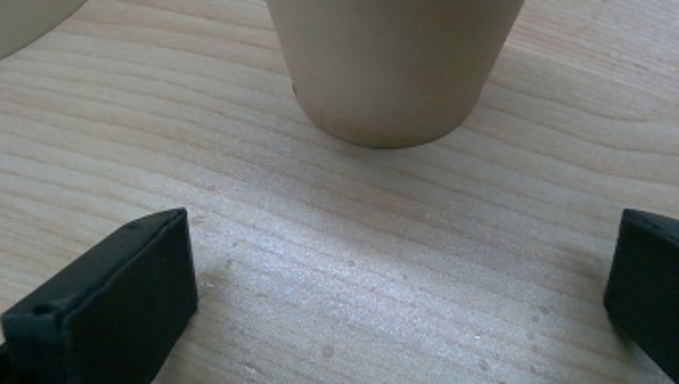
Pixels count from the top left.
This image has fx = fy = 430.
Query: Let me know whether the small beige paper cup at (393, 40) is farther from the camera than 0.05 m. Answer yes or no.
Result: Yes.
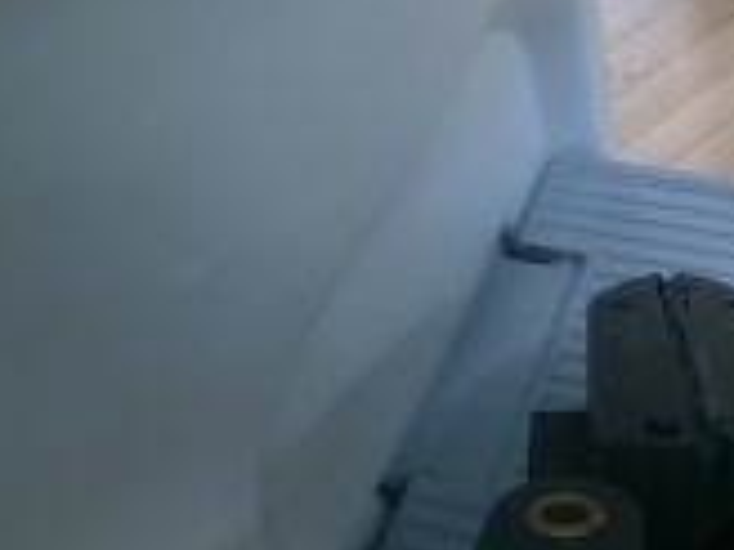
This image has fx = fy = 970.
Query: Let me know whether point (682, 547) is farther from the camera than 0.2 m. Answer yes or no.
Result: No.
